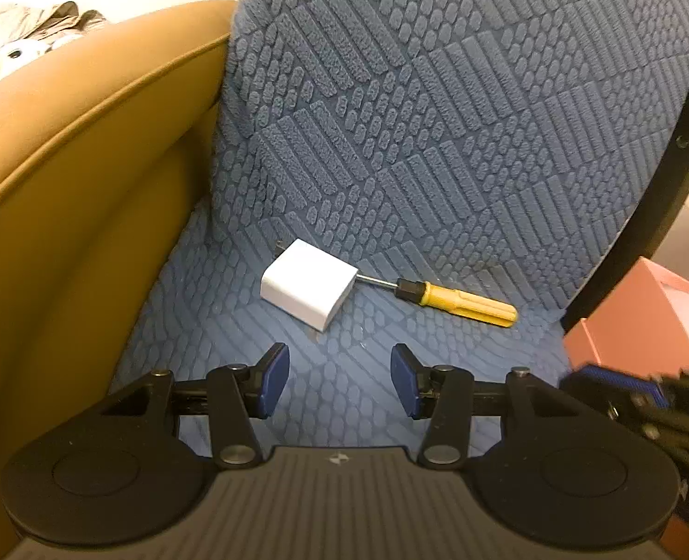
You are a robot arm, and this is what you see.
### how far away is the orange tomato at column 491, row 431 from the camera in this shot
Not visible.

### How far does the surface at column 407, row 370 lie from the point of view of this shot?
0.115 m.

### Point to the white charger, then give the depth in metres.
column 308, row 297, 0.238 m

